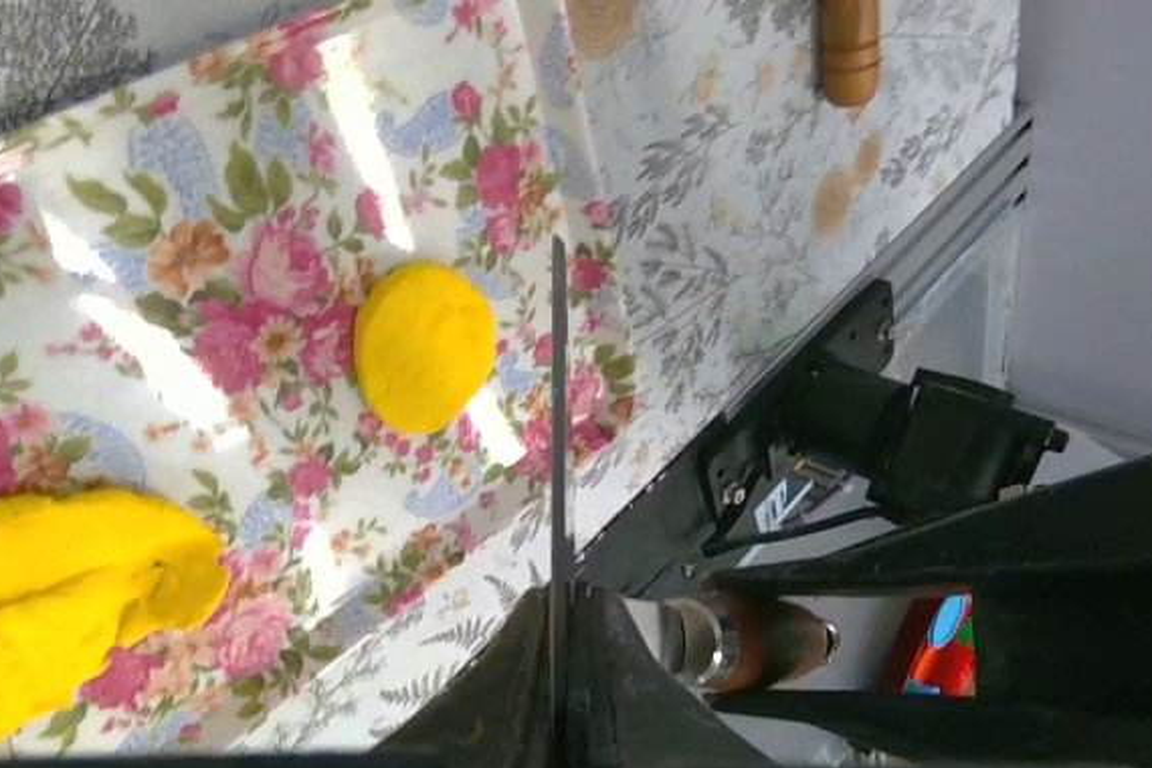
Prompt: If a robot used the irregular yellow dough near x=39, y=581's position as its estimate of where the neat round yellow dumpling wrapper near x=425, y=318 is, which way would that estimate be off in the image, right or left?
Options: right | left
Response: left

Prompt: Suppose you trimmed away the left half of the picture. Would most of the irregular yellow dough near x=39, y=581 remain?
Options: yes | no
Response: no

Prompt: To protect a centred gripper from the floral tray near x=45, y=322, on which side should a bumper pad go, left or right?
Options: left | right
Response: left

